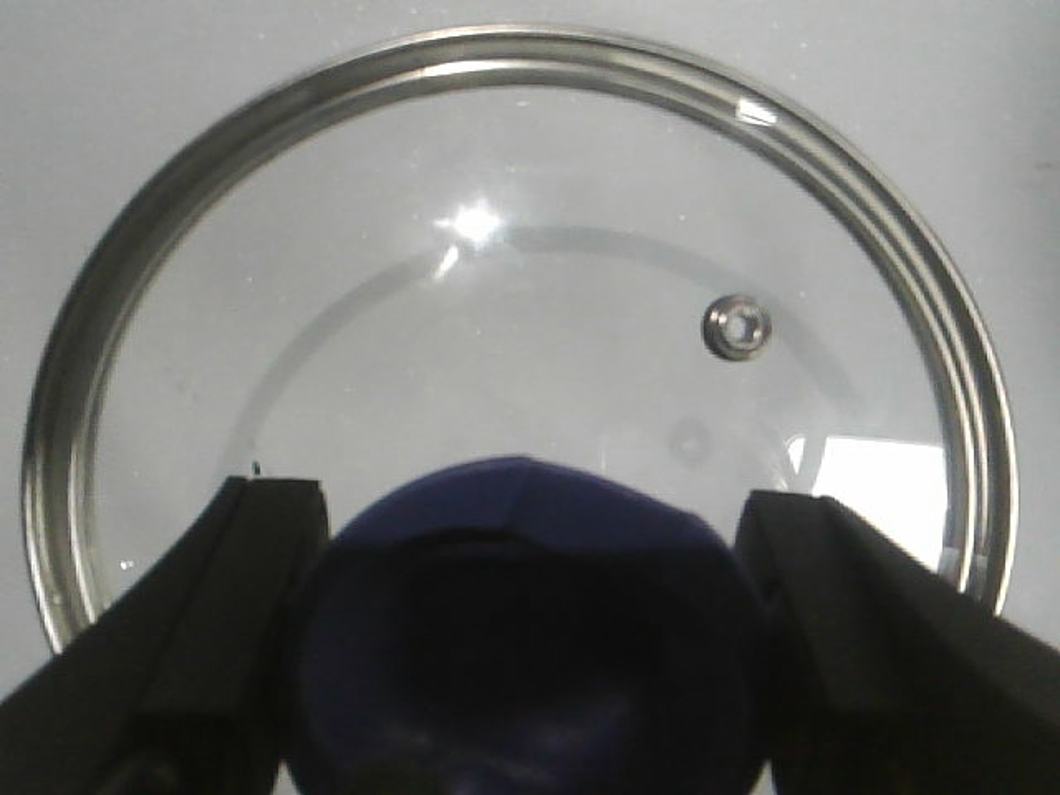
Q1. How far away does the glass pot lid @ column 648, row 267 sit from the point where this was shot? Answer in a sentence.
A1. Its depth is about 7.5 inches.

